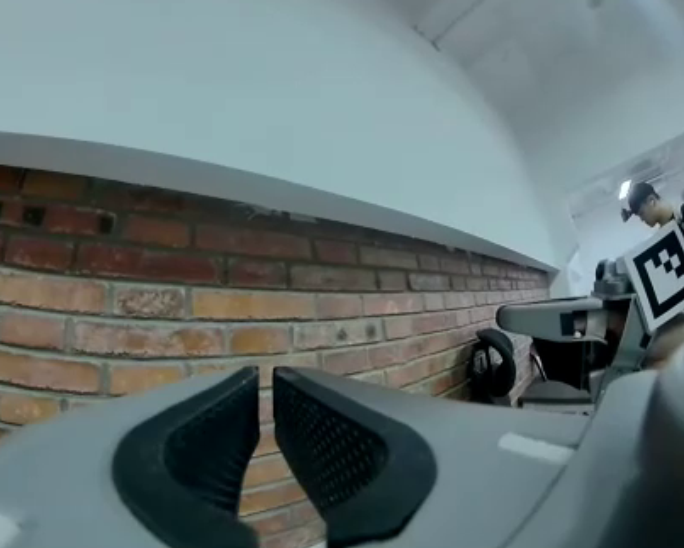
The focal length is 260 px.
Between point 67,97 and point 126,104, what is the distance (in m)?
0.081

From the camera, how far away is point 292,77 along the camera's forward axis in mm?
395

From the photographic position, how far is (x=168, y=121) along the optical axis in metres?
0.235

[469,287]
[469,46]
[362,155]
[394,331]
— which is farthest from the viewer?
[469,46]

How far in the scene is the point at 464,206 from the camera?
2.421 feet

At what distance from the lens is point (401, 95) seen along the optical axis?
668 millimetres

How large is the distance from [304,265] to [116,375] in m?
0.381

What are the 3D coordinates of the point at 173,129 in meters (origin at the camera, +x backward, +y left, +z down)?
(-0.239, 0.200, -0.181)

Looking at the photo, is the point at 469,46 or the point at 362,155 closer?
the point at 362,155

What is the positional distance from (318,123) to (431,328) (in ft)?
2.032

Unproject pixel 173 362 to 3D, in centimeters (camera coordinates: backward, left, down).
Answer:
(-32.2, 24.1, 14.2)

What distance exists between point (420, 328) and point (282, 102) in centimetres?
63.6

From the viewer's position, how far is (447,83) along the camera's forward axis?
42.38 inches

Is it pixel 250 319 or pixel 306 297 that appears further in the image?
pixel 306 297

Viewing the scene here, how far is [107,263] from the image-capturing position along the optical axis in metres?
0.273

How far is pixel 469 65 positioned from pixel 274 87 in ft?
6.582

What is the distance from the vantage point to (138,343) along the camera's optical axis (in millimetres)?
290

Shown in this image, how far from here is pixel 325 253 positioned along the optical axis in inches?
21.56

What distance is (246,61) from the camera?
332mm

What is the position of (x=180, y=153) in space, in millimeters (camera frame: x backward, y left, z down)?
(-243, 187, -146)

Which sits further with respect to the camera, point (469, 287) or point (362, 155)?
point (469, 287)

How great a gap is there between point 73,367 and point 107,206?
0.837ft

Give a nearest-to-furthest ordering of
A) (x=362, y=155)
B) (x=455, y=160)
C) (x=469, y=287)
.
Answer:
(x=362, y=155), (x=455, y=160), (x=469, y=287)
